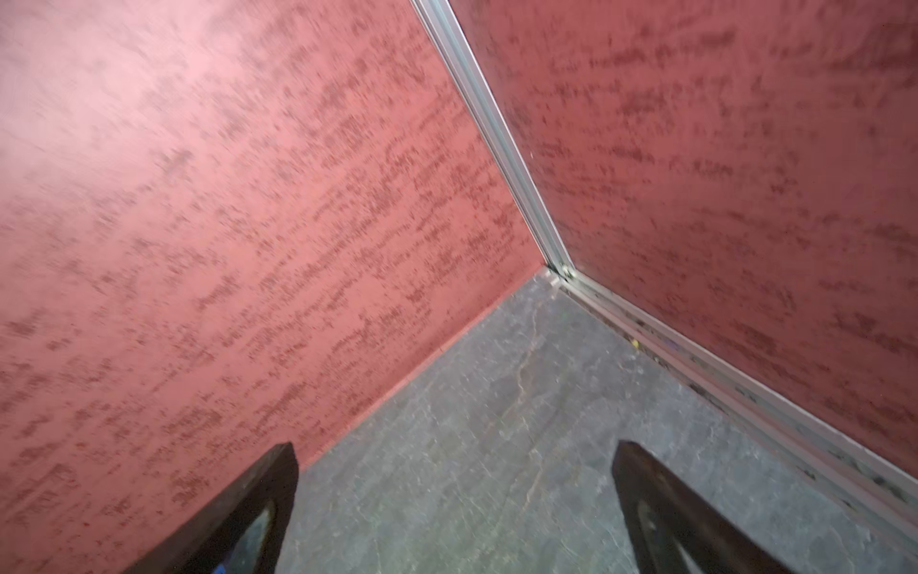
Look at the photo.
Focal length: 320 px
Measured along the approach axis, the fingertips are short of the rail seen at (770, 412) by 180 millimeters.
To be in line with the rail seen at (770, 412), the fingertips should slide 325 millimeters right.
